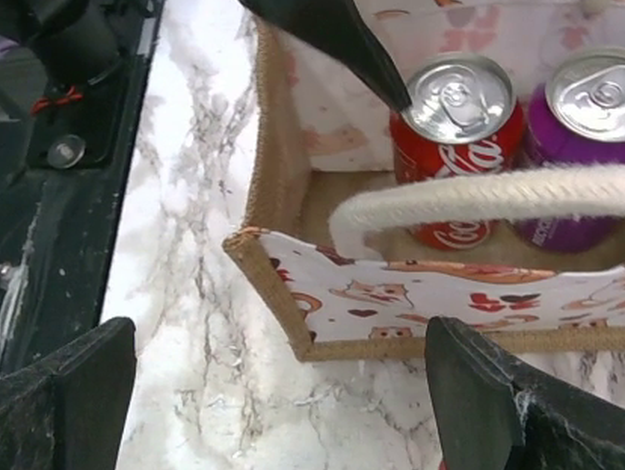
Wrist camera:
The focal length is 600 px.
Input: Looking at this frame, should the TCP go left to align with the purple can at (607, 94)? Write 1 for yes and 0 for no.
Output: 0
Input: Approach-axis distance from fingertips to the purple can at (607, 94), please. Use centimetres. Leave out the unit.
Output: 14.4
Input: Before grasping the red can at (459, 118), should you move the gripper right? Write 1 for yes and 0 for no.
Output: 1
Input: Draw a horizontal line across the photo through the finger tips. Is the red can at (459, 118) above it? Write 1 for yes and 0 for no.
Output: 1
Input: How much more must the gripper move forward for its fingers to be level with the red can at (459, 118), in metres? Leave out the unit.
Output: 0.142
